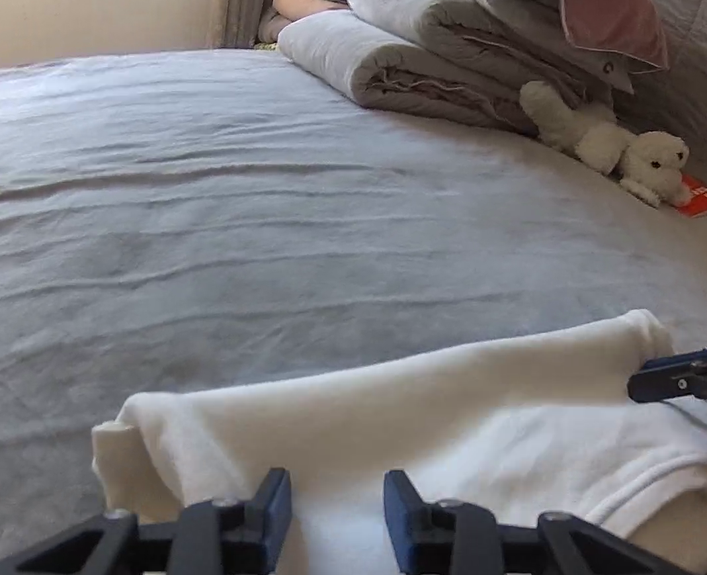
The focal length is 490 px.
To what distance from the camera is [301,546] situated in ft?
0.475

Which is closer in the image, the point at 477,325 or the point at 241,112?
the point at 477,325

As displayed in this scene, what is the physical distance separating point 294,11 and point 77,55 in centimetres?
106.5

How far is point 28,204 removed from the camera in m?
0.360

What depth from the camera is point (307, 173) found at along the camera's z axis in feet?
1.608

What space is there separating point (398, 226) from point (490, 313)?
12.7 centimetres

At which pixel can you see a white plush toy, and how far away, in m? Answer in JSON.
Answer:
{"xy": [625, 151], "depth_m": 0.731}

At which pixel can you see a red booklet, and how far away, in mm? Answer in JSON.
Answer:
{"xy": [702, 200], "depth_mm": 736}

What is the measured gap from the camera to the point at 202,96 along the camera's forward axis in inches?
30.01

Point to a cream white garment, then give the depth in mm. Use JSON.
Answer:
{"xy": [473, 402], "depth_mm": 209}

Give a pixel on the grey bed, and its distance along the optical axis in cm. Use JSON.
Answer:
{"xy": [143, 197], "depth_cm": 39.4}

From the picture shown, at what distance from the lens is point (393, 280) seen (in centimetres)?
33.8

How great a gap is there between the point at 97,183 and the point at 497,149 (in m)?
0.551

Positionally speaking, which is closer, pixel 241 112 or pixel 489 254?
pixel 489 254

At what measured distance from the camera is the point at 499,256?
16.07 inches

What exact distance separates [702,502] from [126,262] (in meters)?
0.361

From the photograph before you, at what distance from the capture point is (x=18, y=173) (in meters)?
0.417

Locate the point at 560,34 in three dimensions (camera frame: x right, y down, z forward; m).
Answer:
(0.356, -0.451, 0.725)

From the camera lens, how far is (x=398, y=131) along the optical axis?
2.288 ft

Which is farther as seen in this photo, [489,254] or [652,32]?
[652,32]

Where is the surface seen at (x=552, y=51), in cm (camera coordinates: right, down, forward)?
(36.0, -44.2, 78.0)
